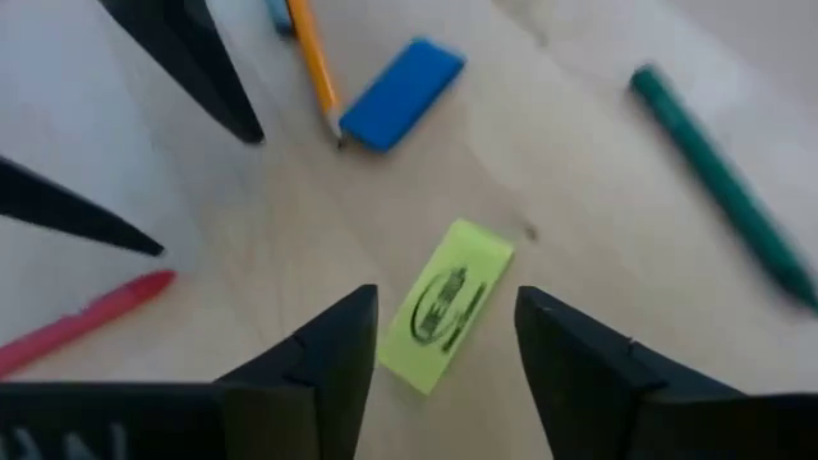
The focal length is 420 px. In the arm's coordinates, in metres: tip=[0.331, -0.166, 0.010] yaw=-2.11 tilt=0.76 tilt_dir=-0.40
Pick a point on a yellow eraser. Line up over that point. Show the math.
Yellow eraser: at (446, 306)
Spot straight below the gripper: (454, 319)
Error right in the image ≈ -0.003 m
Error up in the image ≈ 0.004 m
Image right, in the arm's axes = (cos(yaw), sin(yaw)) = (cos(-2.11), sin(-2.11)) = (-0.513, -0.858)
Image up, in the arm's axes = (-sin(yaw), cos(yaw)) = (0.858, -0.513)
Move = error right * image right + error up * image up = -0.003 * (-0.513, -0.858) + 0.004 * (0.858, -0.513) = (0.005, 0.001) m
Goal = tip + move = (0.331, -0.166) + (0.005, 0.001) = (0.336, -0.165) m
Length of the move = sqrt(0.005^2 + 0.001^2) = 0.005 m
Lined up already (within 0.02 m)? 0.005 < 0.02, so yes
